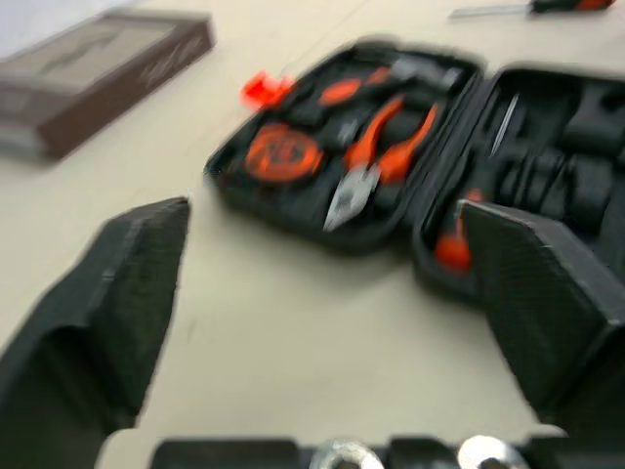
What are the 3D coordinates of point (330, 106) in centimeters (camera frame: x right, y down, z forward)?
(1.4, -10.1, 30.5)

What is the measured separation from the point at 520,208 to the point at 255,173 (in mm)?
169

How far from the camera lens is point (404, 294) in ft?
0.722

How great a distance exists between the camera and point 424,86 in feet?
1.048

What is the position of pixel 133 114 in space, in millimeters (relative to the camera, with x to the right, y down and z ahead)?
(-199, -131, 422)

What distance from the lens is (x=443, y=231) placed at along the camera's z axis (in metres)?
0.216

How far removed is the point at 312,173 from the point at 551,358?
20.5 centimetres

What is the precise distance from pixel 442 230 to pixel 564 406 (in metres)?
0.157

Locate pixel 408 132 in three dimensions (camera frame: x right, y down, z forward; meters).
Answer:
(0.069, -0.074, 0.279)

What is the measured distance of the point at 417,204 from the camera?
0.758 ft

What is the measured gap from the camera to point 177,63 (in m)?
0.461

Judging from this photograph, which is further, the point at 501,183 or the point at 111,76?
the point at 111,76

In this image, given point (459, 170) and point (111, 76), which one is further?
point (111, 76)

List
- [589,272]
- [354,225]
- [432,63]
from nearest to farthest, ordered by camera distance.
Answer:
[589,272], [354,225], [432,63]

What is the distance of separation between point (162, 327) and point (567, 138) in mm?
292

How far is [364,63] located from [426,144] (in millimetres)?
140

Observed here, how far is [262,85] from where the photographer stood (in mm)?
365

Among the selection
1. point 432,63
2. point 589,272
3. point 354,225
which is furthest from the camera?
point 432,63

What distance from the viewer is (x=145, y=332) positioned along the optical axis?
7.0 cm

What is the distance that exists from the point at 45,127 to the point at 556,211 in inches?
16.56

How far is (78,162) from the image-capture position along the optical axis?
1.184 feet

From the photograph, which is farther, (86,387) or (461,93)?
(461,93)

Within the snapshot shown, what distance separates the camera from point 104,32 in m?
0.504
